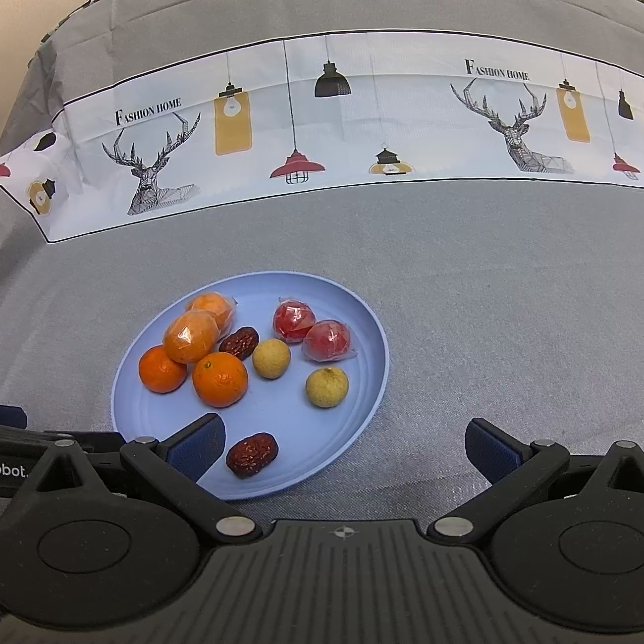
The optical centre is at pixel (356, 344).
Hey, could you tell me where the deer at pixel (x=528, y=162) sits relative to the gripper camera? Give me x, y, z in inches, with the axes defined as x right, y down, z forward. (11.8, -11.0, 20.1)
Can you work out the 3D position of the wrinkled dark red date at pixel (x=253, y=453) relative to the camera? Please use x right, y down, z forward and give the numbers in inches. (-2.1, 2.7, 7.8)
